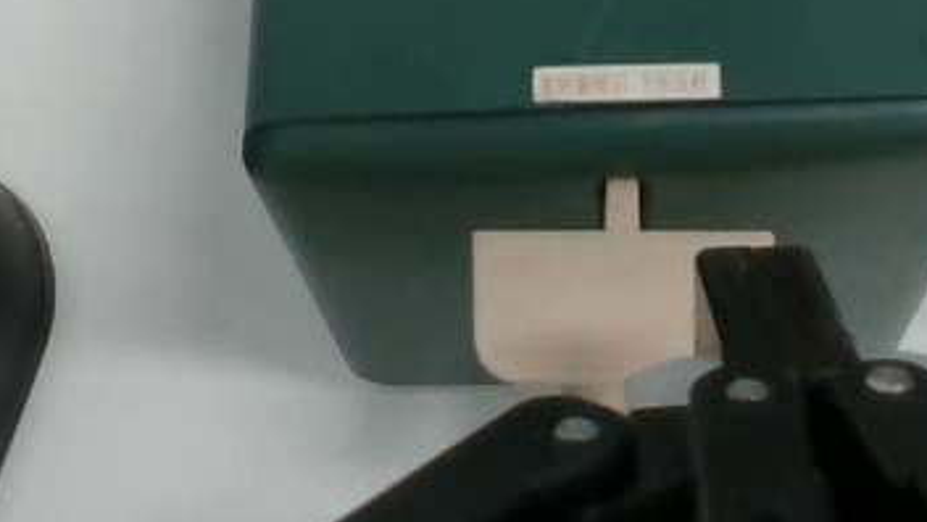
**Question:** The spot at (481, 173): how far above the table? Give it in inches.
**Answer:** It's 5.9 inches up.

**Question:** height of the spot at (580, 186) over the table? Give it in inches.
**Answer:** Its height is 5.8 inches.

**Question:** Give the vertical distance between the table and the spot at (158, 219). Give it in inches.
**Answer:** Its height is 0.0 inches.

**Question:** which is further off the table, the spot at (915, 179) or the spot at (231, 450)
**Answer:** It's the spot at (915, 179).

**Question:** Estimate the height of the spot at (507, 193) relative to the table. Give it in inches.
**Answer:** Its height is 5.7 inches.

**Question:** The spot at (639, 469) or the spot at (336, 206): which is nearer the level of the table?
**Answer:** It's the spot at (336, 206).

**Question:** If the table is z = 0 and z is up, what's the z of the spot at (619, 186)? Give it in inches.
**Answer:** It's 5.8 inches up.

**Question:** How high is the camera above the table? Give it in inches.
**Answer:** The camera is at 15.4 inches.

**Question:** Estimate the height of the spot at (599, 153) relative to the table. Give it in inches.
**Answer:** Its height is 6.1 inches.

